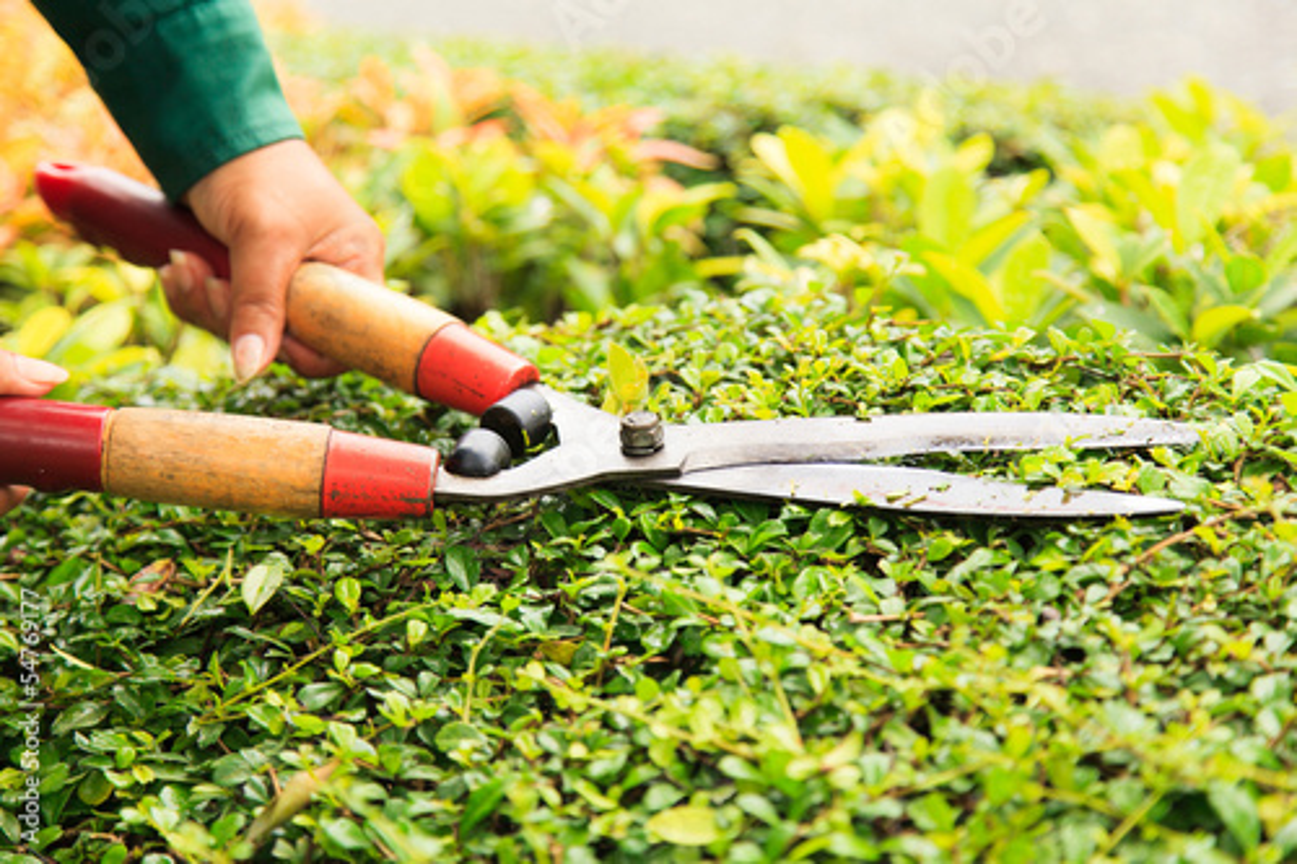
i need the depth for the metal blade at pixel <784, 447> 55.9 centimeters
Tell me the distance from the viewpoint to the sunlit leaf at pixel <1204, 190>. 75.2 centimeters
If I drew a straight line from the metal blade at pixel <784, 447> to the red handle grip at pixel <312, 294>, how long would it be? 24.5 centimeters
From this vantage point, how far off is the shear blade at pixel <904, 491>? 53.6 centimeters
